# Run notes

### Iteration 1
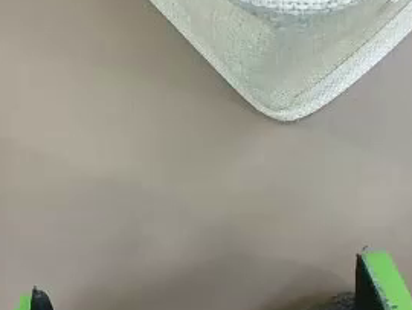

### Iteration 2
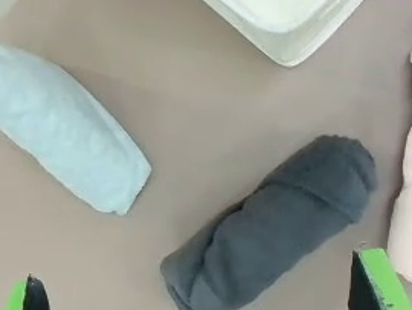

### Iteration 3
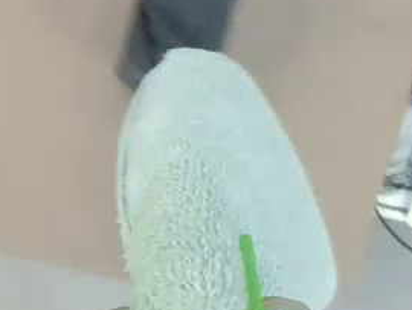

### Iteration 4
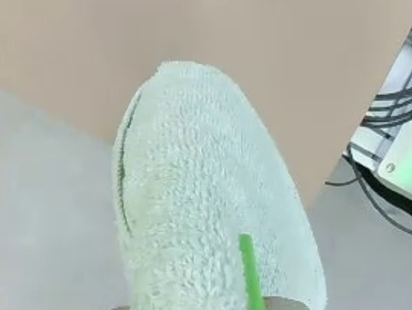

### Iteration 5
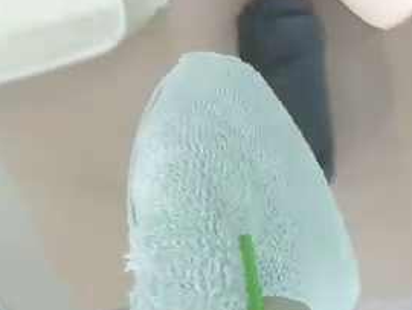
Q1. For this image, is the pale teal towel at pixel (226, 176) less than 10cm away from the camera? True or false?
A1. False.

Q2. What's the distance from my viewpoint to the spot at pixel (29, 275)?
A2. Measured from the camera, the spot at pixel (29, 275) is 200.9cm away.

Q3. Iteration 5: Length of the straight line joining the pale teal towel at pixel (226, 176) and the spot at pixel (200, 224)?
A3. Measured point to point, the pale teal towel at pixel (226, 176) and the spot at pixel (200, 224) are 3.4cm apart.

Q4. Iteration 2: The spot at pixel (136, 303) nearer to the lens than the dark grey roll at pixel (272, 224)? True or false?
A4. False.

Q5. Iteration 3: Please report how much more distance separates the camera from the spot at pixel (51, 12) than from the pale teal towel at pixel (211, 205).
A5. Relative to the camera, the spot at pixel (51, 12) is deeper than the pale teal towel at pixel (211, 205) by 33.6cm.

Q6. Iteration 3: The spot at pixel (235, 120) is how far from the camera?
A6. In camera coordinates, the spot at pixel (235, 120) has a depth of 19.8cm.

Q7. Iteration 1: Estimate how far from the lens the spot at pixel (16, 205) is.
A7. The spot at pixel (16, 205) sits 26.0cm from the camera.

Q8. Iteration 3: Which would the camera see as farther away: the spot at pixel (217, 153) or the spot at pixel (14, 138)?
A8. Ranking the spot at pixel (217, 153) and the spot at pixel (14, 138) by depth, the farther comes out as the spot at pixel (14, 138).

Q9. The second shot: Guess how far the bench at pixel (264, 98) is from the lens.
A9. The distance from the camera to the bench at pixel (264, 98) is 53.2cm.

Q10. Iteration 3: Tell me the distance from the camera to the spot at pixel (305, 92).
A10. The distance between the lens and the spot at pixel (305, 92) is 50.4cm.

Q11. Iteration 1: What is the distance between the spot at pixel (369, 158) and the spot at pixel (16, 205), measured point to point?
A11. The distance of the spot at pixel (369, 158) from the spot at pixel (16, 205) is about 16.9cm.

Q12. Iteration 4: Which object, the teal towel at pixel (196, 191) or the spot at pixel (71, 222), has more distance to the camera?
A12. Of the teal towel at pixel (196, 191) and the spot at pixel (71, 222), the camera is farther from the spot at pixel (71, 222).

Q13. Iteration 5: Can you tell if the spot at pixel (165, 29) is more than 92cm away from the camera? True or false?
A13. False.

